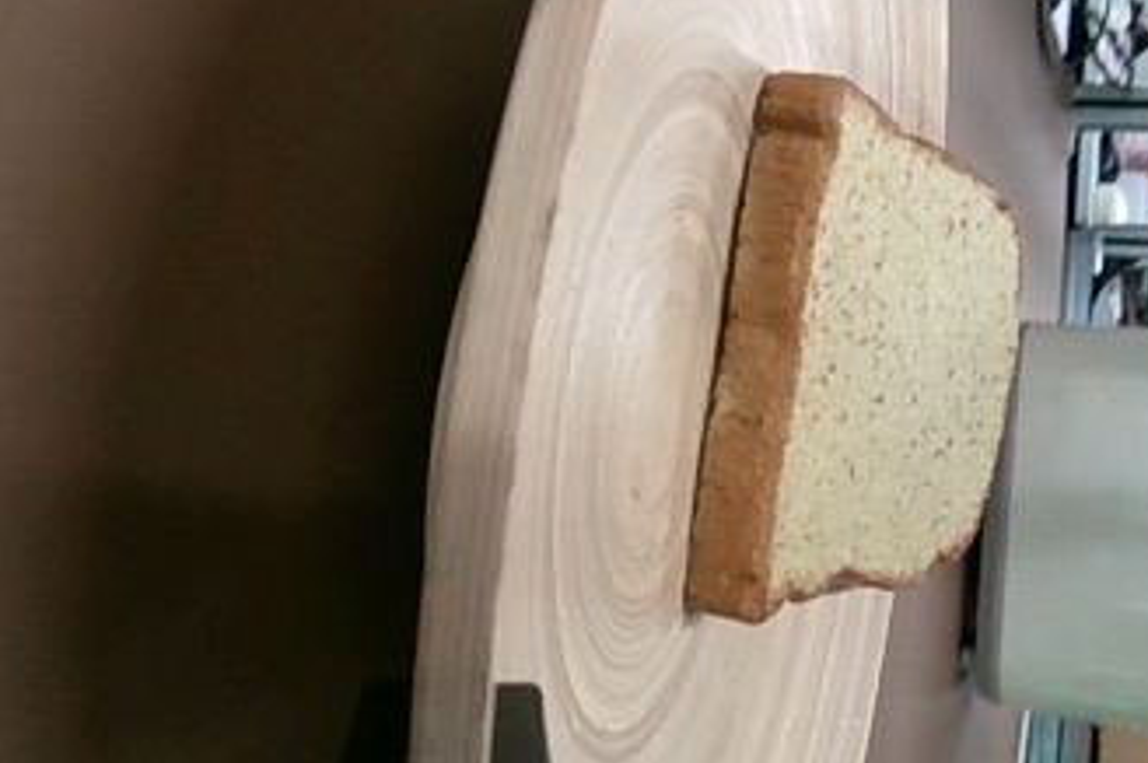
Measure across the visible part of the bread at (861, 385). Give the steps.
True size ≈ 10.6 cm
Opposite edges: (829, 594), (901, 130)
Apparent size = √((901 - 829)² + (594 - 130)²) = 470 px
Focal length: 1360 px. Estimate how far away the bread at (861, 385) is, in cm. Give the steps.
Depth = focal length × true size / apparent size = 1360 × 10.6 / 470 = 30.7 cm
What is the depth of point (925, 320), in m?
0.337
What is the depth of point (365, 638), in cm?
20.6
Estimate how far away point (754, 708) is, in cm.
31.3
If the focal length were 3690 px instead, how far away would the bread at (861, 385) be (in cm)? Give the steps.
Depth = focal length × true size / apparent size = 3690 × 10.6 / 470 = 83.2 cm
